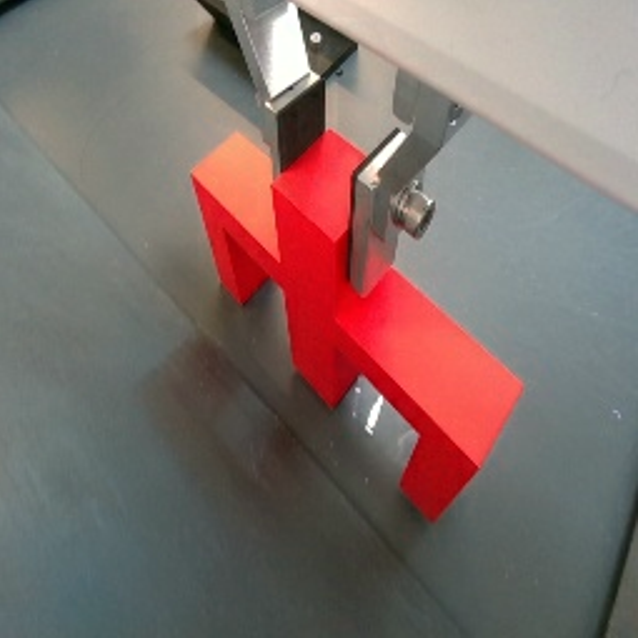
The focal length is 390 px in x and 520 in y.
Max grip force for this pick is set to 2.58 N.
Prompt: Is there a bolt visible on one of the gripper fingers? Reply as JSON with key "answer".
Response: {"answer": "yes"}

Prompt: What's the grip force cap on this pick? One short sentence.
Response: The grip force cap is 2.58 N.

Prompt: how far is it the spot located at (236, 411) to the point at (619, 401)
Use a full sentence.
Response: The distance of the spot located at (236, 411) from the point at (619, 401) is about 212 millimetres.

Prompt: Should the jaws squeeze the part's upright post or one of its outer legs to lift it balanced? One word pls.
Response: Post

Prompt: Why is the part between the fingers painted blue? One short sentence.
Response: It isn't blue, the part is red.

